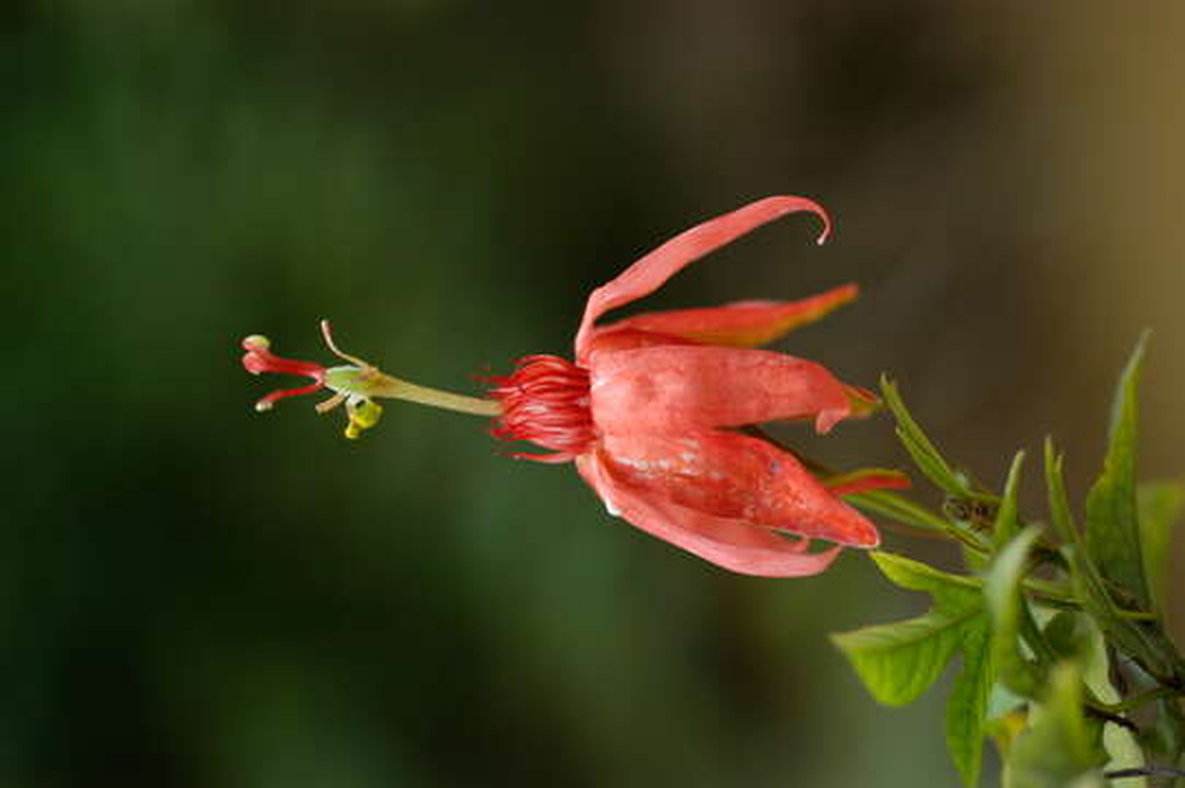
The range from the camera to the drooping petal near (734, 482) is 0.224 metres.
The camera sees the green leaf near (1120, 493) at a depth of 0.226 metres.
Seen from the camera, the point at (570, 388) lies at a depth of 0.248 metres.
